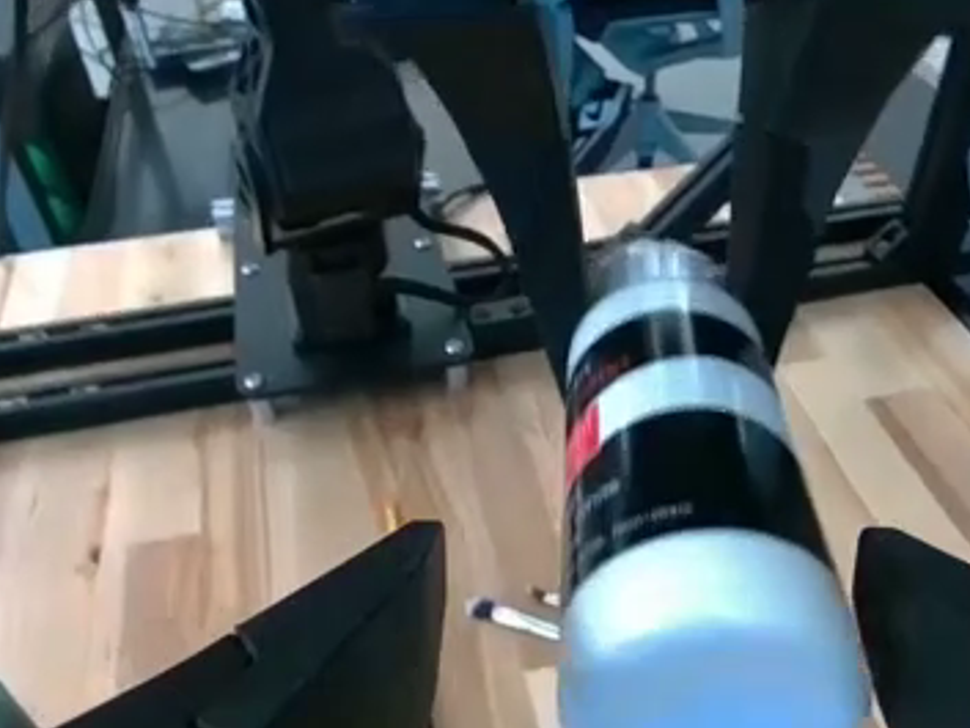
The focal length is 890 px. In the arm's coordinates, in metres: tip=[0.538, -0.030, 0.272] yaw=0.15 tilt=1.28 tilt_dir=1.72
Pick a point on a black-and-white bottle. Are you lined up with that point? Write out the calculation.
Black-and-white bottle: at (685, 531)
Spot straight below the gripper: (659, 584)
Error right in the picture ≈ 0.002 m
Error up in the picture ≈ -0.004 m
Picture right, in the arm's axes = (cos(yaw), sin(yaw)) = (cos(0.15), sin(0.15)) = (0.989, 0.149)
Picture up, in the arm's axes = (-sin(yaw), cos(yaw)) = (-0.149, 0.989)
Move = error right × picture right + error up × picture up = 0.002 × (0.989, 0.149) + (-0.004) × (-0.149, 0.989) = (0.003, -0.004) m
Goal = tip + move = (0.538, -0.030) + (0.003, -0.004) = (0.541, -0.034) m
Length of the move = √(0.003² + (-0.004)²) = 0.005 m
Lined up (within 0.02 m)? 0.005 < 0.02, so yes
